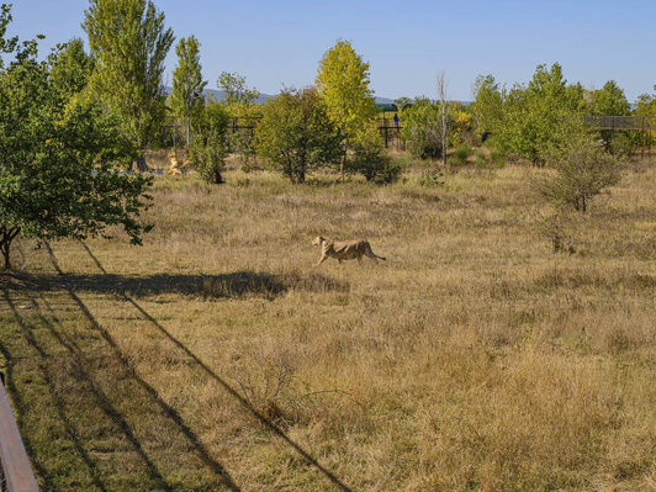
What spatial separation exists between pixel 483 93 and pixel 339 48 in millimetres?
26572

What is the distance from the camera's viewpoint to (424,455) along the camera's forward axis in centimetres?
603

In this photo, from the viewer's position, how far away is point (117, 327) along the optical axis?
32.2ft

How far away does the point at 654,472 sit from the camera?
5.72 meters

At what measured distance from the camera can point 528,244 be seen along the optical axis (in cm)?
1789

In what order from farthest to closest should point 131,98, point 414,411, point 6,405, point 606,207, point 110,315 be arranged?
1. point 131,98
2. point 606,207
3. point 110,315
4. point 414,411
5. point 6,405

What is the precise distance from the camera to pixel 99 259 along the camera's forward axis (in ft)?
52.5

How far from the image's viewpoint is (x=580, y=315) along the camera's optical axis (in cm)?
1063

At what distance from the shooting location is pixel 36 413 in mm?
6666

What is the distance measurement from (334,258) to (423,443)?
958 centimetres

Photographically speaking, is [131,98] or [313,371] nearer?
[313,371]

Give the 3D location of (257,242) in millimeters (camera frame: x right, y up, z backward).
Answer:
(-1894, 99, -18398)

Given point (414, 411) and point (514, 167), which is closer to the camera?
point (414, 411)

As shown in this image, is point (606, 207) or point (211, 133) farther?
point (211, 133)

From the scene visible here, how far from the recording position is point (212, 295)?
12.4 m

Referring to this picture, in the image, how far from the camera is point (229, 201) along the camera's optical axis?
25.6 metres

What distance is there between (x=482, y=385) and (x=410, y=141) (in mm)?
42969

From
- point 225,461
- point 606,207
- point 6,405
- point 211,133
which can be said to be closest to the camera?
point 6,405

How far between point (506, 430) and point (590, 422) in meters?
0.89

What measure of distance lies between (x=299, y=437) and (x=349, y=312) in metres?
4.83

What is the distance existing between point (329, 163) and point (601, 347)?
25.4 m

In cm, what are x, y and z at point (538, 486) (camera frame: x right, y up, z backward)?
(172, -197, -563)

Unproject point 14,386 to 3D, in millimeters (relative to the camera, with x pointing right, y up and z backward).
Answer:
(-3305, -1481, -7262)
